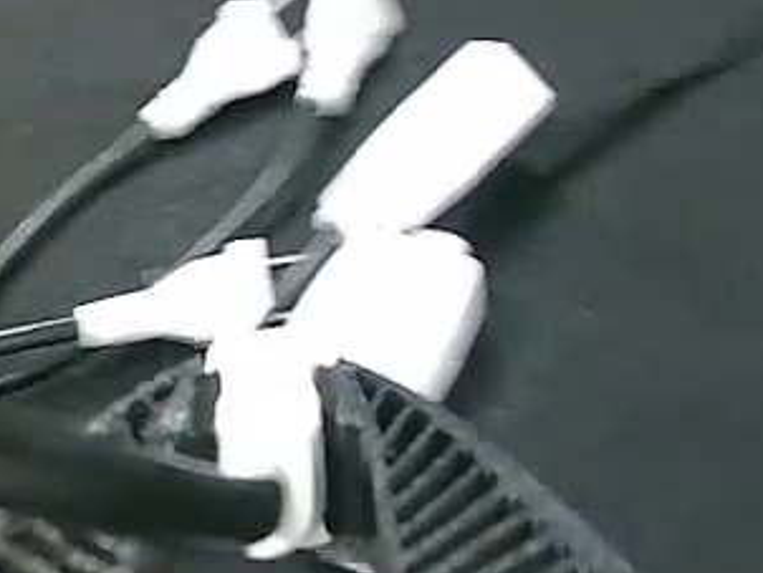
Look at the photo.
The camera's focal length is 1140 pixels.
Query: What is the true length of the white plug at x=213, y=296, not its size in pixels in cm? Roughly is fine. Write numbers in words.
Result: four centimetres
